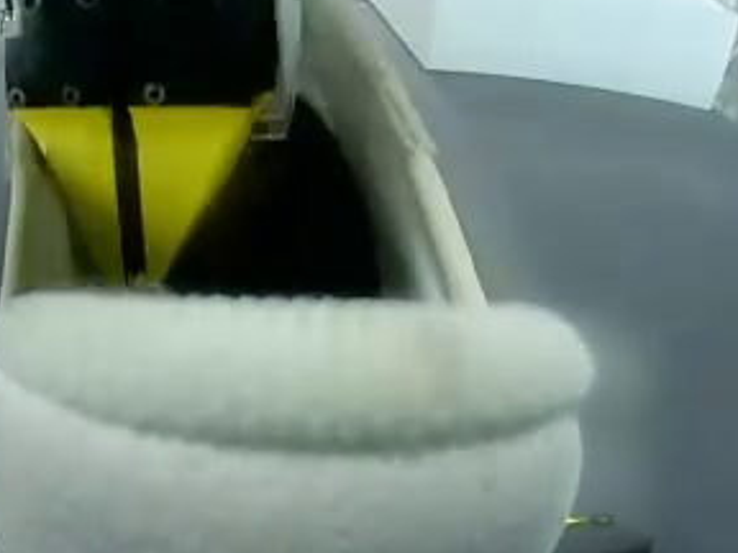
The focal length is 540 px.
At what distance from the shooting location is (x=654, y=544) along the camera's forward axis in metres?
0.133

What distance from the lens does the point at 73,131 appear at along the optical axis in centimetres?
8.4

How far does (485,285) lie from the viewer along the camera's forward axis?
205mm

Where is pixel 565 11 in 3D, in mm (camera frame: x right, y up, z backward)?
(147, 187, -338)

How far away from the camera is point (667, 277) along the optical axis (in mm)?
225

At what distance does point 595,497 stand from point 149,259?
0.140m

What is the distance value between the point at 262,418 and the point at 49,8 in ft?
0.275

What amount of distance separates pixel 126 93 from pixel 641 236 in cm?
24.0

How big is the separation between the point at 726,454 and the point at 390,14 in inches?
15.96

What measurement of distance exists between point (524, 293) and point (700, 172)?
0.212 m

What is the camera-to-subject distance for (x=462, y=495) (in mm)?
41

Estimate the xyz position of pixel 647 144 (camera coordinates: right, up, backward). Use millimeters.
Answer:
(191, 88, -325)

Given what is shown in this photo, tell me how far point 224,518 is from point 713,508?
176mm

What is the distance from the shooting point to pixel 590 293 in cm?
21.0

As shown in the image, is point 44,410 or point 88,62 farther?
point 88,62

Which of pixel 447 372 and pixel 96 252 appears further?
pixel 96 252

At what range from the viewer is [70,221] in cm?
9.4

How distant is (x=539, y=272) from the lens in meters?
0.214

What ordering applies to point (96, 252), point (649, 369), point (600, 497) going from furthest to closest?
point (649, 369), point (600, 497), point (96, 252)

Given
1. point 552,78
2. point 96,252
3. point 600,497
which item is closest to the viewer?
point 96,252

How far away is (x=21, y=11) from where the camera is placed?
0.075 metres

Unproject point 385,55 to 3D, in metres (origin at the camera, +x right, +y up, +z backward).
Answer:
(0.016, 0.161, -0.374)

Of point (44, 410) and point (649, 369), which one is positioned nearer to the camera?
point (44, 410)
